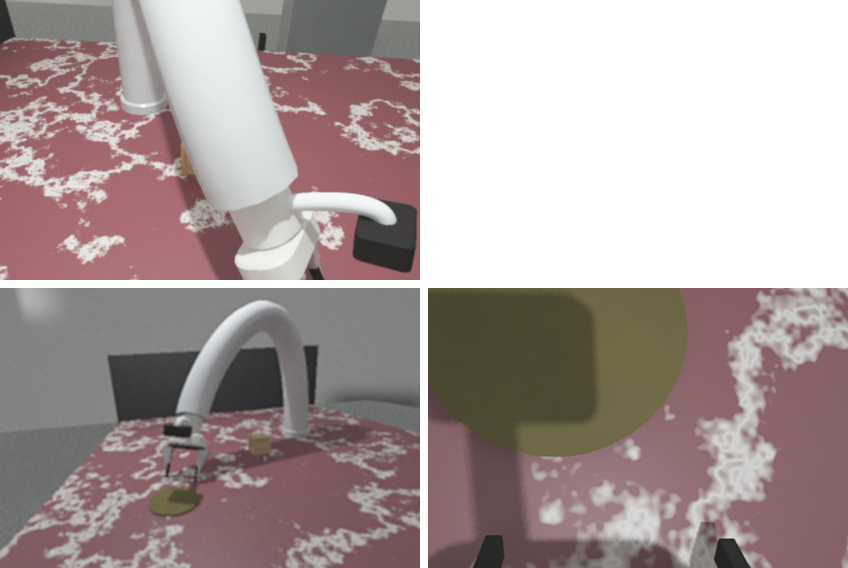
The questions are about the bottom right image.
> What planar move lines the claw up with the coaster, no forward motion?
0.020 m left and 0.060 m up, then it's aligned.
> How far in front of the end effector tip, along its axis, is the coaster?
0.040 m.
